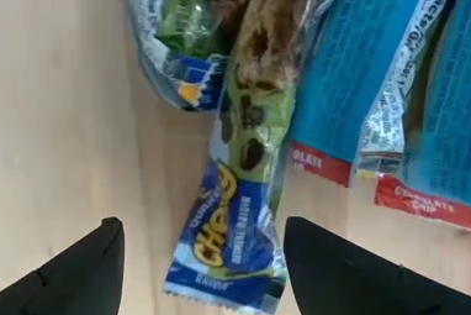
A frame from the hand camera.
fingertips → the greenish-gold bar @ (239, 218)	0.3 in.
